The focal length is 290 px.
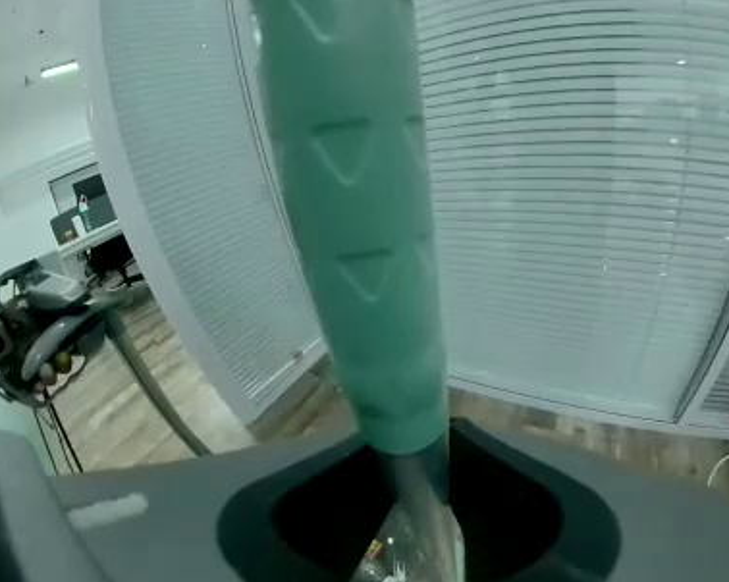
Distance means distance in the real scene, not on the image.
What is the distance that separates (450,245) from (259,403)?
0.85 meters

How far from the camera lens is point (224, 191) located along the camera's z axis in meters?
0.86

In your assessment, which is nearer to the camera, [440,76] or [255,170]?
[440,76]

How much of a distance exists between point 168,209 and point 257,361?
0.57 meters

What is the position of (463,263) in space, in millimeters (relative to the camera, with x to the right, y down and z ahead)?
(241, -69, 680)

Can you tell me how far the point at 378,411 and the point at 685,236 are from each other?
650mm

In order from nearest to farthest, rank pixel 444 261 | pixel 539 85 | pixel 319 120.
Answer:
pixel 319 120 → pixel 539 85 → pixel 444 261

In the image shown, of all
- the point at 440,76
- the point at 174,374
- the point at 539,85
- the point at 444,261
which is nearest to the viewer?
the point at 539,85

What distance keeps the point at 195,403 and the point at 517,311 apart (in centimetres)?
126.9

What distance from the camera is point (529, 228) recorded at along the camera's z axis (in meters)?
0.54

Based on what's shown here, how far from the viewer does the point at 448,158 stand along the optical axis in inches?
22.69

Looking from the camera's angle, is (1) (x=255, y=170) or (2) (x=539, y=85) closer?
(2) (x=539, y=85)

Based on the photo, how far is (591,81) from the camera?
1.092ft

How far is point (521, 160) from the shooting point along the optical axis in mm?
483

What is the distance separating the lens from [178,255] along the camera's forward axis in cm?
79.0

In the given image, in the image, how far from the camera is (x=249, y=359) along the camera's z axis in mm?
1006

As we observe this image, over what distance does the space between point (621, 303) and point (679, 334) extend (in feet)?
0.54

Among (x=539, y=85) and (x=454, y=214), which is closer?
(x=539, y=85)

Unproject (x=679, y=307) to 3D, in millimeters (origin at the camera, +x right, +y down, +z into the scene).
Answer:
(642, 38, 385)

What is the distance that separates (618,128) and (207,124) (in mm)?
1021

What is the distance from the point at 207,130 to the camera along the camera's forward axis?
2.557 feet

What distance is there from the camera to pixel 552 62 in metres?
0.36

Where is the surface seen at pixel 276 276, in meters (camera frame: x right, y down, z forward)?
(-0.314, -0.051, 1.053)
